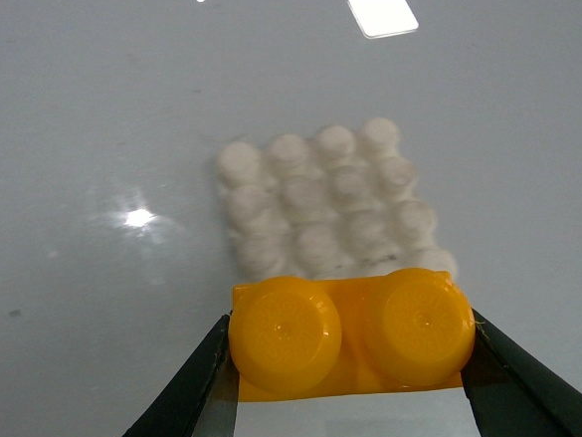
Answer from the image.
[INFO] farther from viewpoint the yellow block at pixel (x=350, y=332) vs point (x=97, y=42): point (x=97, y=42)
[INFO] which nearer point (x=490, y=198) vs point (x=277, y=347): point (x=277, y=347)
[INFO] Euclidean point (x=277, y=347)–the yellow block at pixel (x=350, y=332): 2.0cm
[INFO] point (x=503, y=202) depth value: 27.4cm
[INFO] point (x=291, y=197) camera distance: 24.2cm
